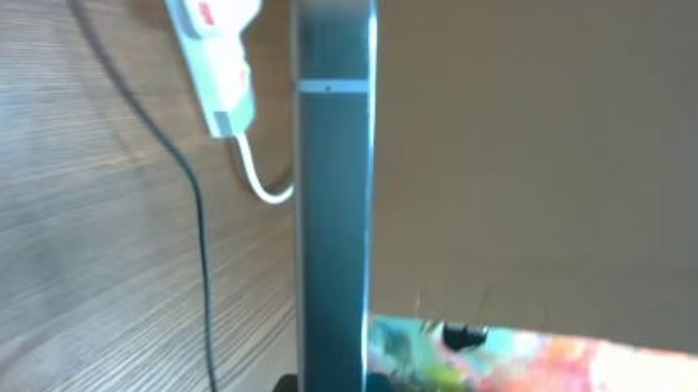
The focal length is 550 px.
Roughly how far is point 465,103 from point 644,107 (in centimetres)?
24.8

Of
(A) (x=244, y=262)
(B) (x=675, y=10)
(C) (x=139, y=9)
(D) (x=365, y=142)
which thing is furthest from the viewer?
(B) (x=675, y=10)

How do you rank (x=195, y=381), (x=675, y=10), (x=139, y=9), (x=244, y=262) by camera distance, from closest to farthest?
(x=139, y=9) < (x=195, y=381) < (x=244, y=262) < (x=675, y=10)

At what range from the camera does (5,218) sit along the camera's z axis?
0.293 m

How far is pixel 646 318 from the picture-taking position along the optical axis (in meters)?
0.839

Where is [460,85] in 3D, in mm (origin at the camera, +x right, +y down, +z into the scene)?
(164, -163, 814)

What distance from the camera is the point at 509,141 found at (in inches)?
32.12

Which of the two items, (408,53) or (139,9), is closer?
(139,9)

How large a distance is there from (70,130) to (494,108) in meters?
0.621

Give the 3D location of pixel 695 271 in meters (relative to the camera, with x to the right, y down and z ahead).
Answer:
(0.515, 0.112, 0.814)

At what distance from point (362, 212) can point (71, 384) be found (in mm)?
358

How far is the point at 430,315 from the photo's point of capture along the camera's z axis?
2.960 feet

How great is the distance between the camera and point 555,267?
33.15 inches

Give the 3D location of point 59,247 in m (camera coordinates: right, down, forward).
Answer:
(-0.178, 0.032, 0.331)

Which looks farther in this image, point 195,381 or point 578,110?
point 578,110

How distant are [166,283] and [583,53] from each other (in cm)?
64.7

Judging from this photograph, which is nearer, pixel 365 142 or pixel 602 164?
pixel 365 142

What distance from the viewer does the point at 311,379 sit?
7.0 centimetres

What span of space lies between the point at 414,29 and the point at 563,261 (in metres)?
0.415

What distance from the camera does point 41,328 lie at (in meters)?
0.323

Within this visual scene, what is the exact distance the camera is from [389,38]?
2.696ft

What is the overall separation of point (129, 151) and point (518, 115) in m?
0.590

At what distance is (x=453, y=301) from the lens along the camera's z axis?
0.887 meters
